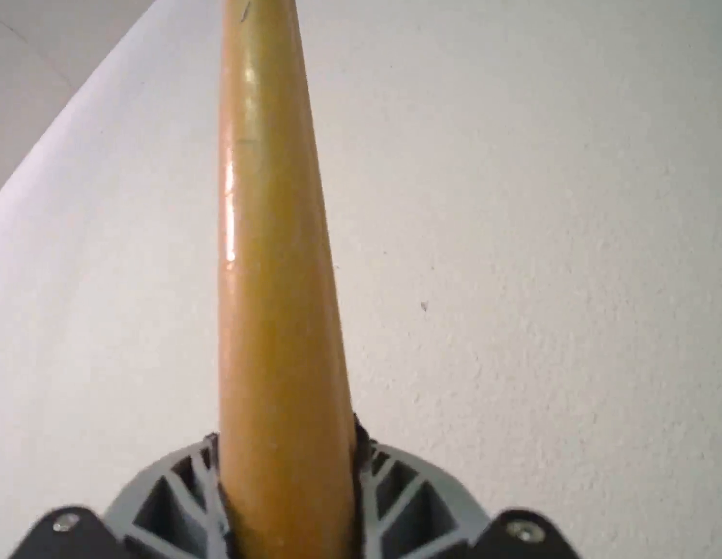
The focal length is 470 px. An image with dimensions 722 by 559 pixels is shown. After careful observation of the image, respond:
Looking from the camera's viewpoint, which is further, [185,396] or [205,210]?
[205,210]

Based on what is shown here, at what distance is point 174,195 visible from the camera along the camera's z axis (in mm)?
828

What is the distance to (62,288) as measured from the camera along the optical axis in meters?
1.00

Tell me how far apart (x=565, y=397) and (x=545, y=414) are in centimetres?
1.8

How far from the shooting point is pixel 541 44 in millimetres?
482

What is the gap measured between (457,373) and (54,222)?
1335 millimetres

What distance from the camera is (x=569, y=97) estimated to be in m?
0.44

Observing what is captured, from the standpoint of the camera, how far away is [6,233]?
1.66m

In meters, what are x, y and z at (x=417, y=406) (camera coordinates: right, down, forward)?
(0.049, 0.104, 0.391)

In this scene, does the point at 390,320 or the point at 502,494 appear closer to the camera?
the point at 502,494

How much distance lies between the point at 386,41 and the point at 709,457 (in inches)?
23.42

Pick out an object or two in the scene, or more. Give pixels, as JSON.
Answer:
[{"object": "stick", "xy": [269, 168]}]

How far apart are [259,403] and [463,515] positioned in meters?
0.04

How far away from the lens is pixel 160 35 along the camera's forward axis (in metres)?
1.37

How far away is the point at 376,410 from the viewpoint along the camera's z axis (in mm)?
411

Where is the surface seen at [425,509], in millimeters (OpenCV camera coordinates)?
(14, 46, 92)

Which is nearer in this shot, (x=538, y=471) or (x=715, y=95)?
(x=538, y=471)

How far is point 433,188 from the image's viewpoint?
48.5 centimetres
